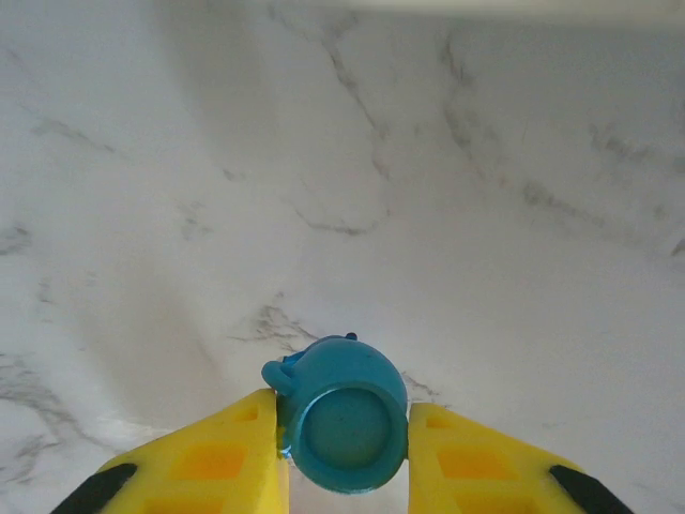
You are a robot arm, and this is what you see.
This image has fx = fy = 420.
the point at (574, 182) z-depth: 13.9 cm
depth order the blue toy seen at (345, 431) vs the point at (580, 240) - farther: The point at (580, 240)
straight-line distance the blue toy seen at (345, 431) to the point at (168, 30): 12.6 cm
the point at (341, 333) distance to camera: 14.1 cm
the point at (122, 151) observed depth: 13.1 cm
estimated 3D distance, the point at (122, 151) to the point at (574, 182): 14.6 cm
